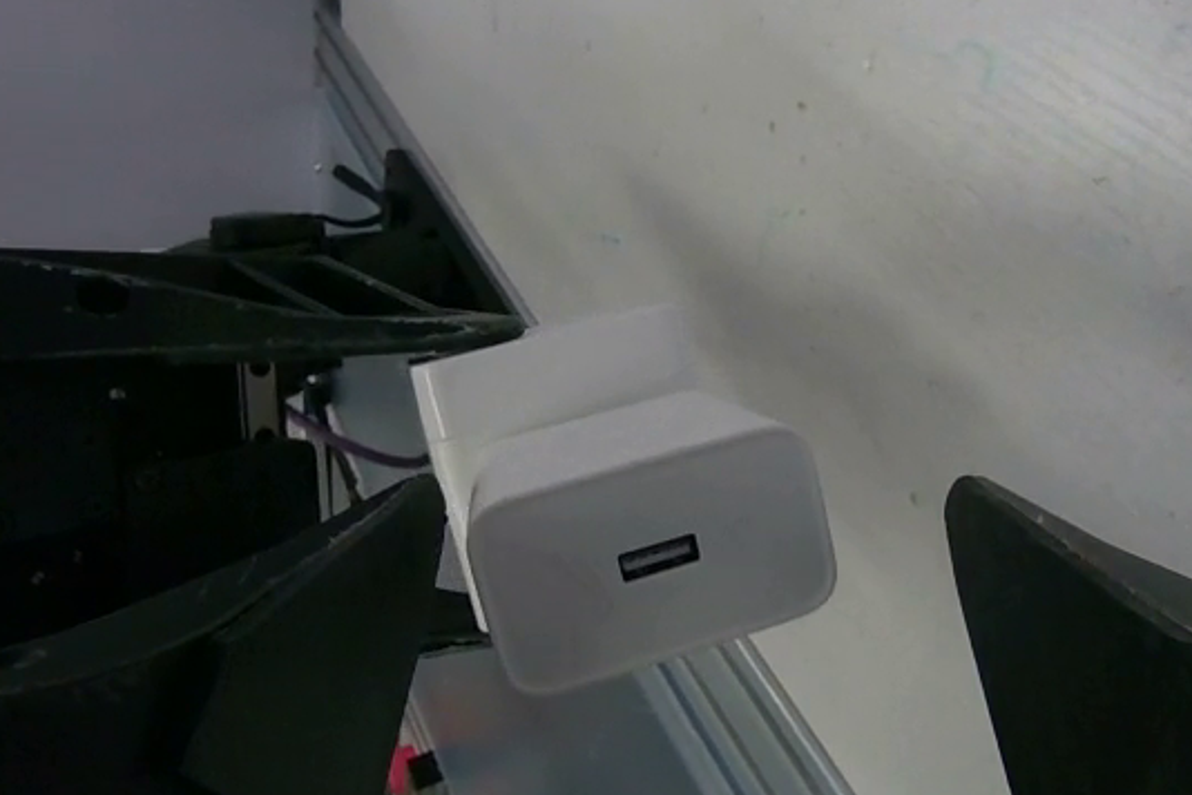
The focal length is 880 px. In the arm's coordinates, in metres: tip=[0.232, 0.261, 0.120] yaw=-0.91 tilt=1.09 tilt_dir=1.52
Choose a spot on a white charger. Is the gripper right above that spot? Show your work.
White charger: pixel (637, 519)
Spot straight below the gripper: (695, 492)
Gap right in the image ≈ 0.012 m (as if seen from straight overhead; perspective puts the point's pixel left of the landing spot)
Gap up in the image ≈ 0.004 m
Image right, in the arm's axes = (cos(yaw), sin(yaw)) = (cos(-0.91), sin(-0.91)) = (0.614, -0.790)
Image up, in the arm's axes = (-sin(yaw), cos(yaw)) = (0.790, 0.614)
Move = gap right × image right + gap up × image up = 0.012 × (0.614, -0.790) + 0.004 × (0.790, 0.614) = (0.011, -0.007) m
Target = tip + move = (0.232, 0.261) + (0.011, -0.007) = (0.243, 0.254) m
Distance to move = √(0.011² + (-0.007)²) = 0.013 m
Lined up (within 0.02 m)? 0.013 < 0.02, so yes
